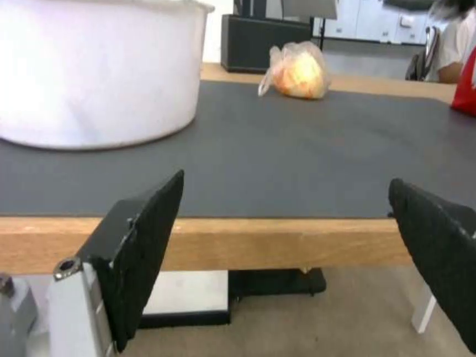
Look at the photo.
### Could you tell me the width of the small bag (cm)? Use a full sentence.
For the small bag, the width is 10.1 cm.

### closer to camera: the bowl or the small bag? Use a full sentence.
In the depth comparison of the bowl and the small bag, the closer one is the bowl.

